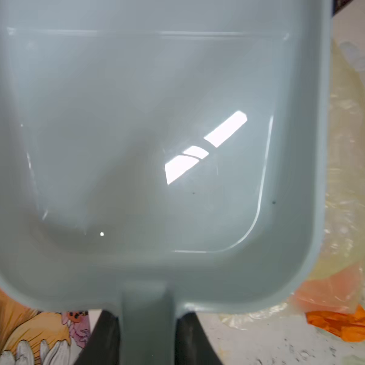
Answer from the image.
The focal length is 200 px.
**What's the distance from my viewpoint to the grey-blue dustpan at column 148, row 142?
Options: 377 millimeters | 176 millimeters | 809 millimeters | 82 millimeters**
82 millimeters

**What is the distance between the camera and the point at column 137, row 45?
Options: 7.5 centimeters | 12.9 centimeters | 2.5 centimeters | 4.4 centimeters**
7.5 centimeters

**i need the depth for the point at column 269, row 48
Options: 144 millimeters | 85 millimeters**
85 millimeters

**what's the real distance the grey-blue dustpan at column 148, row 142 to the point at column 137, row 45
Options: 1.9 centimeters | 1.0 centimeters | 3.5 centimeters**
3.5 centimeters

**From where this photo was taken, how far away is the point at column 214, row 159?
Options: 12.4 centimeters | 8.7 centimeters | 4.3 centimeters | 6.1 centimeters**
8.7 centimeters

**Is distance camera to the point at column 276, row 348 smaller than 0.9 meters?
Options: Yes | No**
Yes

